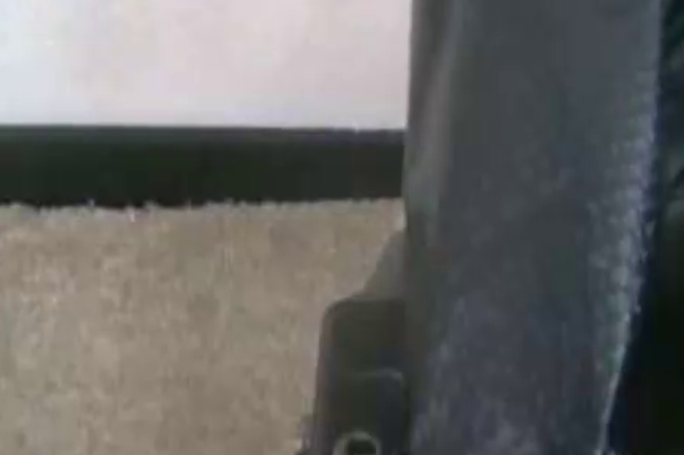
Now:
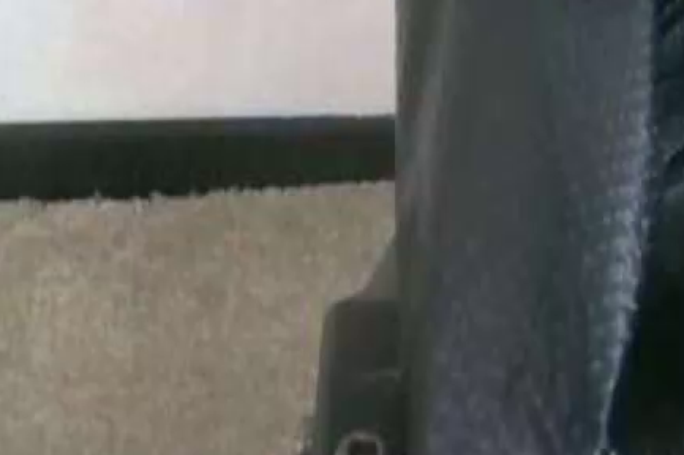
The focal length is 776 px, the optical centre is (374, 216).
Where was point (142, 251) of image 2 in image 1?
[134, 261]
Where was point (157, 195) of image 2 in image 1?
[151, 205]
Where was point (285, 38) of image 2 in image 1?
[280, 45]
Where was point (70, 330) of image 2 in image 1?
[55, 336]
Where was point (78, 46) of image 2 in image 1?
[70, 46]
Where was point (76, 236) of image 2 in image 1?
[67, 242]
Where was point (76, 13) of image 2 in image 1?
[68, 11]
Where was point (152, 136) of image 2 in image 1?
[146, 143]
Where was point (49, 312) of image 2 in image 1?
[36, 316]
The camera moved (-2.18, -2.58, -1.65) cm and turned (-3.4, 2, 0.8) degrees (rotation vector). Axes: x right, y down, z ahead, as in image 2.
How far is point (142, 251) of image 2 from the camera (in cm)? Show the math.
Same point in image 1: (134, 261)
Lens distortion: small, but non-square pixels can throw off triangulation
Estimated depth ≈ 55.4 cm
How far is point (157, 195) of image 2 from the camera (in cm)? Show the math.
Same point in image 1: (151, 205)
Lens distortion: small
Corrected for the turn = (151, 205) rotated by (3.4, -2, -0.8) degrees = (120, 162)
Shift in x = 120 - 157 = -37 px
Pixels from centre = 120 - 374 = -254 px
Depth = (focal length · move right - pixels from centre · move ahead) / shift = (776 · (-2.18) - (-254) · (-1.65)) / (-37) = (-1691.68 - 419.1) / (-37) = -2110.78 / (-37) = 57.0 cm
